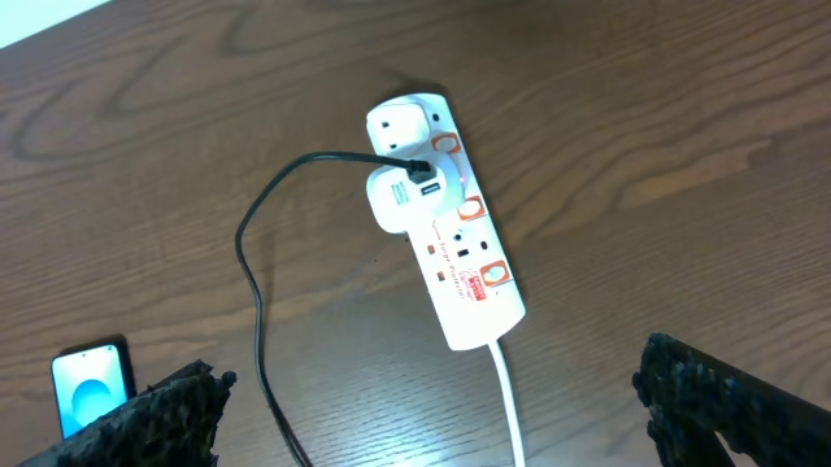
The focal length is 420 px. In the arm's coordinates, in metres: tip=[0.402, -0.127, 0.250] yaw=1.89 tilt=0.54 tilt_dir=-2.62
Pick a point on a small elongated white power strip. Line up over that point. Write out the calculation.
Small elongated white power strip: pixel (429, 205)
Where the gripper would land: (449, 308)
Gap right in the image: about -0.013 m
Gap up in the image: about 0.074 m
Image right, in the arm's axes = (cos(yaw), sin(yaw)) = (cos(1.89), sin(1.89)) = (-0.314, 0.949)
Image up, in the arm's axes = (-sin(yaw), cos(yaw)) = (-0.949, -0.314)
Move = gap right * image right + gap up * image up = -0.013 * (-0.314, 0.949) + 0.074 * (-0.949, -0.314) = (-0.066, -0.036) m
Target = tip + move = (0.402, -0.127) + (-0.066, -0.036) = (0.336, -0.163) m
Length of the move = sqrt((-0.066)^2 + (-0.036)^2) = 0.075 m
Lined up to begin with (within 0.02 m)? 0.075 >= 0.02, so no
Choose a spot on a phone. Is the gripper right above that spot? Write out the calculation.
Phone: pixel (91, 367)
Where the gripper would land: (449, 308)
Gap right in the image: about -0.327 m
Gap up in the image: about -0.060 m
Image right, in the arm's axes = (cos(yaw), sin(yaw)) = (cos(1.89), sin(1.89)) = (-0.314, 0.949)
Image up, in the arm's axes = (-sin(yaw), cos(yaw)) = (-0.949, -0.314)
Move = gap right * image right + gap up * image up = -0.327 * (-0.314, 0.949) + (-0.060) * (-0.949, -0.314) = (0.160, -0.291) m
Target = tip + move = (0.402, -0.127) + (0.160, -0.291) = (0.562, -0.418) m
Length of the move = sqrt(0.160^2 + (-0.291)^2) = 0.332 m
Lined up (within 0.02 m)? 0.332 >= 0.02, so no
